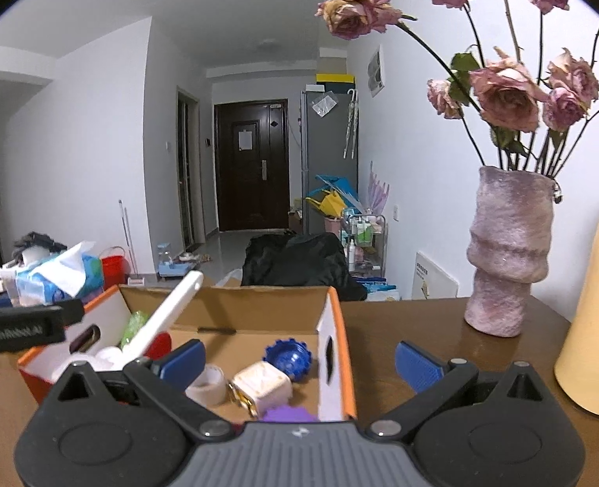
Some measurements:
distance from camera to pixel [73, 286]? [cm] 32.1
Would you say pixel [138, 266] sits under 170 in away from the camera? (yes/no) yes
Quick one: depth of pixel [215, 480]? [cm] 3.6
